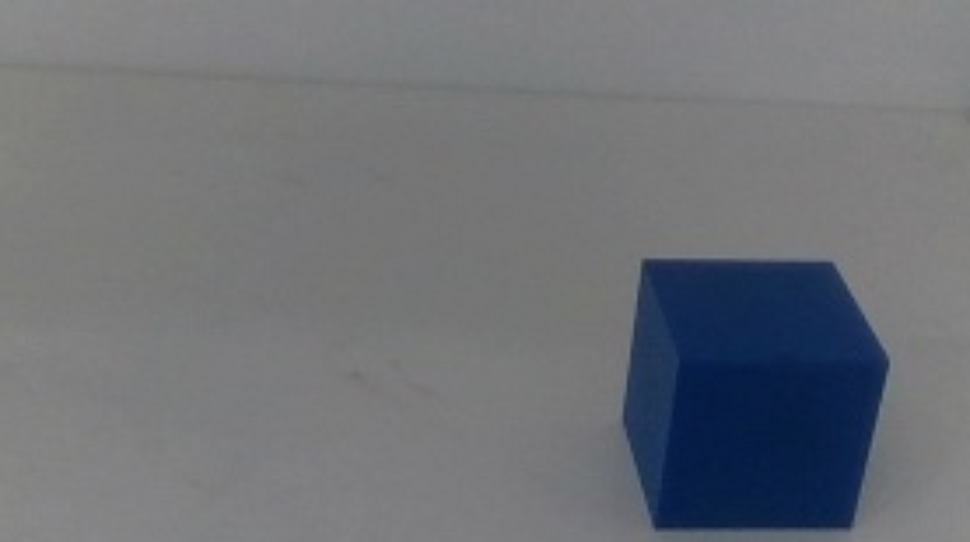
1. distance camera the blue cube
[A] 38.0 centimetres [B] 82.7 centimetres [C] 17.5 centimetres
[A]
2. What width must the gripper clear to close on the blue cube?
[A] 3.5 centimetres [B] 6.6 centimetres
[B]
